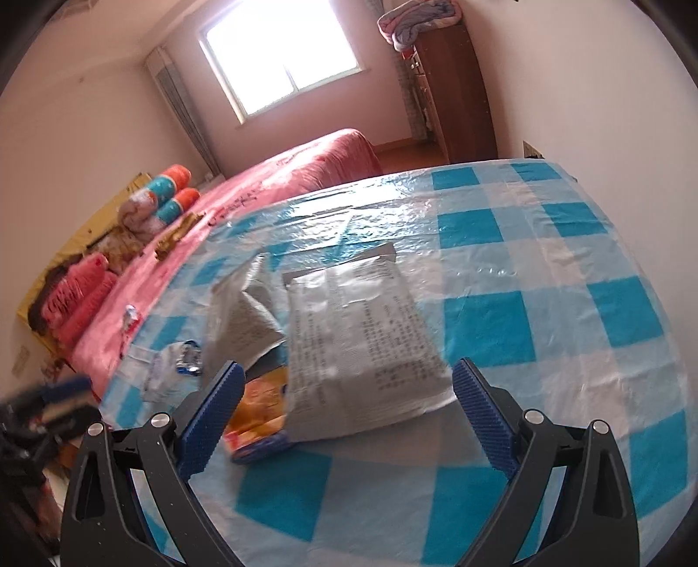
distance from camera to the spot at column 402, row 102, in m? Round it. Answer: Estimated at 2.03 m.
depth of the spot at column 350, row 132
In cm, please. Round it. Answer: About 142 cm from the camera.
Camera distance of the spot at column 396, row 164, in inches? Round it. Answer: Maybe 79 in.
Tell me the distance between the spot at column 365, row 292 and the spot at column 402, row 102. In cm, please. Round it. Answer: About 258 cm, straight-line.
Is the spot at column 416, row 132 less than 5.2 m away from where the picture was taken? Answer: Yes.
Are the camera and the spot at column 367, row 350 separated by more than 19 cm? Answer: No.
